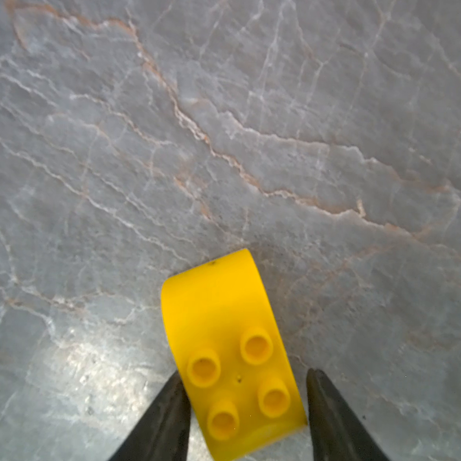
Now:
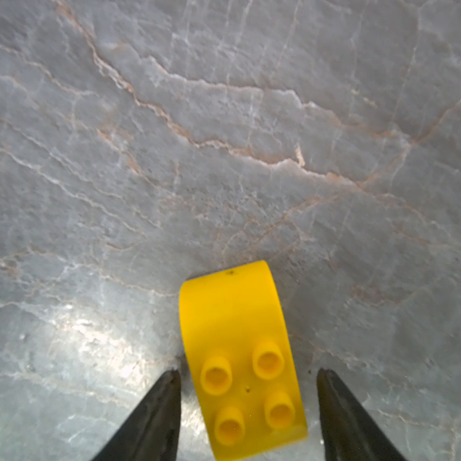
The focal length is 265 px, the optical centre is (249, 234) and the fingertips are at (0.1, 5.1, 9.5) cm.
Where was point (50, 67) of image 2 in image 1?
[133, 117]
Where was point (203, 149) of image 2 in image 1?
[272, 198]
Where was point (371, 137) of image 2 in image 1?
[427, 191]
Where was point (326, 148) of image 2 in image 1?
[385, 201]
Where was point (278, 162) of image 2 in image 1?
[341, 212]
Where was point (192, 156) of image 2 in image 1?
[261, 205]
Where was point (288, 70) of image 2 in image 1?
[352, 128]
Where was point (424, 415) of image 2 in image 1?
out of view
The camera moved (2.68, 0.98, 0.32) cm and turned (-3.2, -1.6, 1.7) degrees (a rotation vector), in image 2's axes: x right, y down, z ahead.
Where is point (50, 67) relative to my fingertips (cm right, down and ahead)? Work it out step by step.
Match in image 1: (133, 117)
Lens distortion: small
Corrected for the turn = (133, 117) rotated by (3.2, 1.6, -1.7) degrees = (135, 104)
Disparity in x = 135 − 50 = 85 px
Pixels from centre = 135 − 249 = -114 px
Depth = (focal length × move right − pixels from centre × move ahead) ÷ disparity = (265 × 2.68 − (-114) × 0.32) ÷ 85 = (710.2 − (-36.48)) ÷ 85 = 746.68 ÷ 85 = 8.8 cm
Right of the camera ≈ -6.6 cm
Down from the camera ≈ -5.2 cm
Offset = (right, down, depth) − fingertips = (-6.6, -5.2, 8.8) − (0.1, 5.1, 9.5) = (-6.7, -10.3, -0.7) cm
Between the fingers? no
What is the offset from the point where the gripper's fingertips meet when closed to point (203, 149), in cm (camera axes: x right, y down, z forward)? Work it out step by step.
Match in image 1: (272, 198)
Lens distortion: small
Corrected for the turn = (272, 198) rotated by (3.2, 1.6, -1.7) degrees = (278, 182)
Disparity in x = 278 − 203 = 75 px
Pixels from centre = 278 − 249 = 29 px
Depth = (focal length × move right − pixels from centre × move ahead) ÷ disparity = (265 × 2.68 − 29 × 0.32) ÷ 75 = (710.2 − 9.28) ÷ 75 = 700.92 ÷ 75 = 9.3 cm
Right of the camera ≈ -1.6 cm
Down from the camera ≈ -2.8 cm
Offset = (right, down, depth) − fingertips = (-1.6, -2.8, 9.3) − (0.1, 5.1, 9.5) = (-1.7, -7.9, -0.2) cm
Between the fingers? no
